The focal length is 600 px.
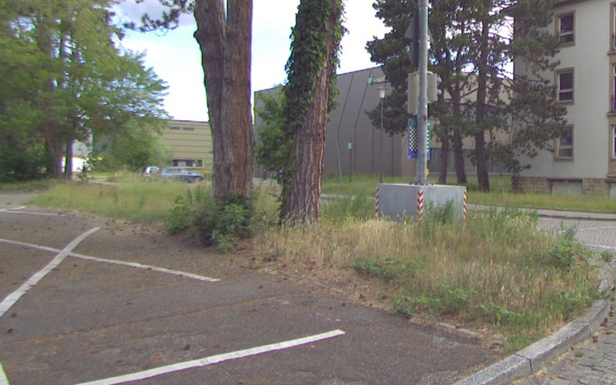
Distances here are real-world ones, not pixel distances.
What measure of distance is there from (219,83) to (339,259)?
4.51 meters

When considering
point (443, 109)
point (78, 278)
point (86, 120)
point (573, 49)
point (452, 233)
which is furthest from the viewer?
point (86, 120)

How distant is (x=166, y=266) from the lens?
27.1ft

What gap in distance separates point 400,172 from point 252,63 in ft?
130

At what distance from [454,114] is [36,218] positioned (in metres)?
22.7

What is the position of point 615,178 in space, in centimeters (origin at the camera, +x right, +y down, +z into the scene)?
(1815, -77, 3336)

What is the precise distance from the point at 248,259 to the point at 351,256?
4.89 ft

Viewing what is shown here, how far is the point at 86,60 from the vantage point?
3741 cm

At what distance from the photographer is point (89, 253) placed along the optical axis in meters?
9.37

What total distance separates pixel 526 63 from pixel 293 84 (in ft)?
104

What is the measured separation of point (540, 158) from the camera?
37.2 m

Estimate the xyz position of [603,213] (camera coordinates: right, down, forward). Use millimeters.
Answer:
(10365, 749, 19911)

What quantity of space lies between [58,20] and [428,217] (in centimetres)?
3226

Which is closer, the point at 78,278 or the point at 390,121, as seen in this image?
the point at 78,278

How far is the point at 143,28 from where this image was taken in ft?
53.0

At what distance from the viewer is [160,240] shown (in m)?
10.9

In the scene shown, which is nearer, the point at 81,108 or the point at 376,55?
the point at 376,55

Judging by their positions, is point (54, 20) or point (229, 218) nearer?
point (229, 218)

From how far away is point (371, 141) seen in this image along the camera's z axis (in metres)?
52.9

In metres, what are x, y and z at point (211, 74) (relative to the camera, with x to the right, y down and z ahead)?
(-1.66, -2.01, 10.93)

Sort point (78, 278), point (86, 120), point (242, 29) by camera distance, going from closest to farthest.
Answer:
point (78, 278)
point (242, 29)
point (86, 120)

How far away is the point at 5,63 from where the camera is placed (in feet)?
135

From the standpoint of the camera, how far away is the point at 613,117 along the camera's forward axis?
32683 millimetres
